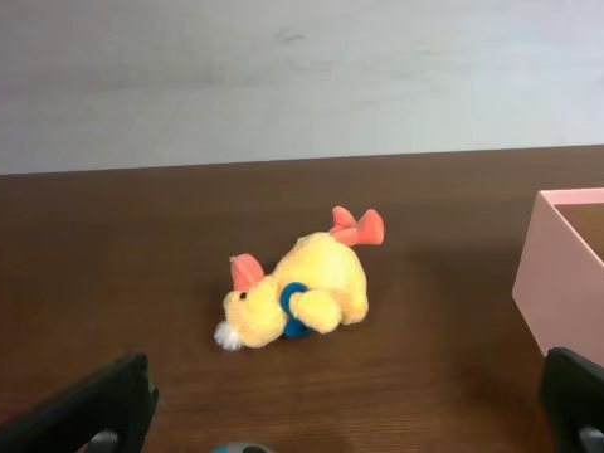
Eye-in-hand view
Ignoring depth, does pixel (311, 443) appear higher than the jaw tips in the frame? Nope.
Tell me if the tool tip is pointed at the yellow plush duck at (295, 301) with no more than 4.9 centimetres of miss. nope
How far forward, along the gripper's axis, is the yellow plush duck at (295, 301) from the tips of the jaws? The along-axis distance from the fingertips to the yellow plush duck at (295, 301) works out to 17.2 centimetres.
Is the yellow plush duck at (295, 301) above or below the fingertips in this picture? In the picture, the yellow plush duck at (295, 301) is above the fingertips.
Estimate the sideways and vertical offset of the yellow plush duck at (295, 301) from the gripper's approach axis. The sideways and vertical offset from the gripper's axis to the yellow plush duck at (295, 301) is 4.1 centimetres left and 10.7 centimetres down.
